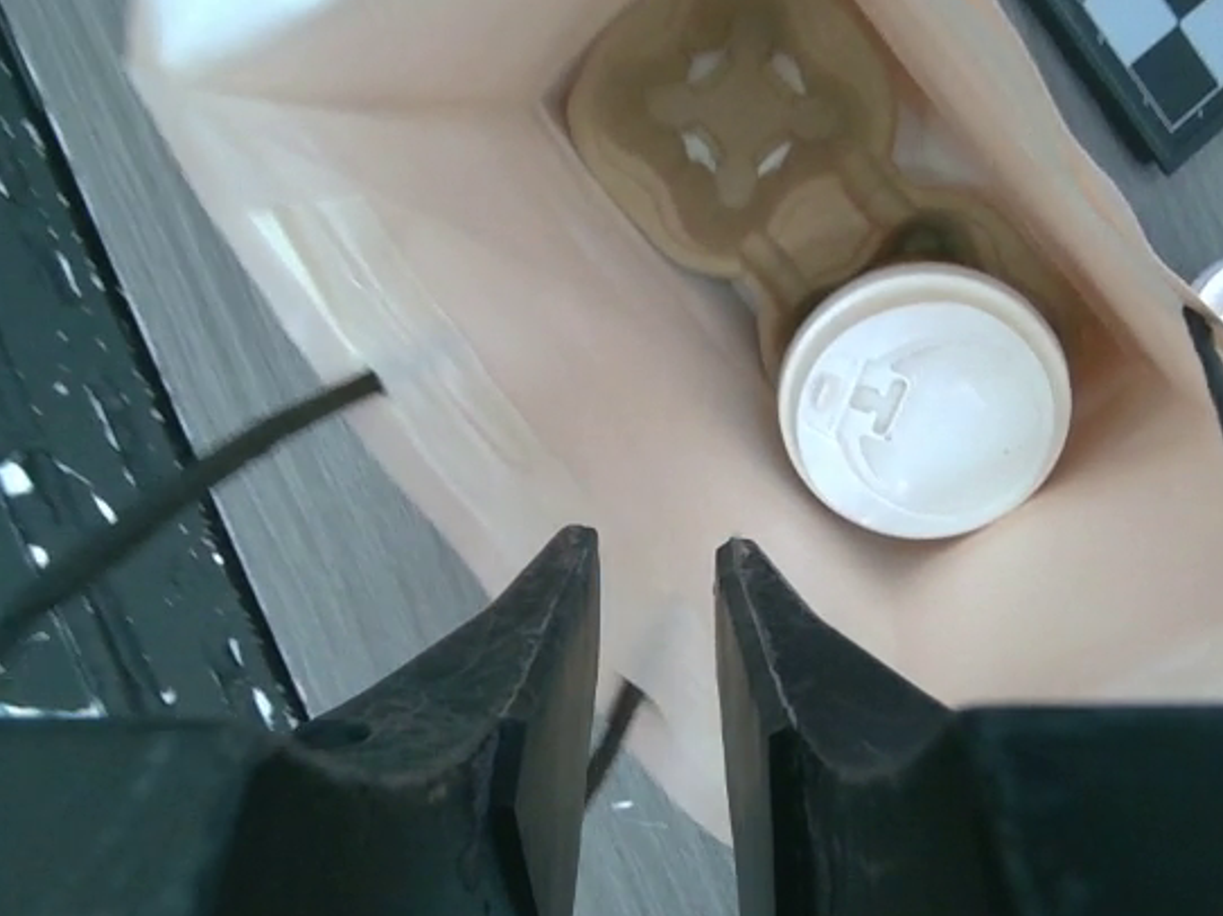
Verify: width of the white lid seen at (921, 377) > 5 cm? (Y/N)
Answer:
Y
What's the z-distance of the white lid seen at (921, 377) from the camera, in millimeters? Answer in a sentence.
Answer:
The z-distance from the camera to the white lid seen at (921, 377) is 278 mm.
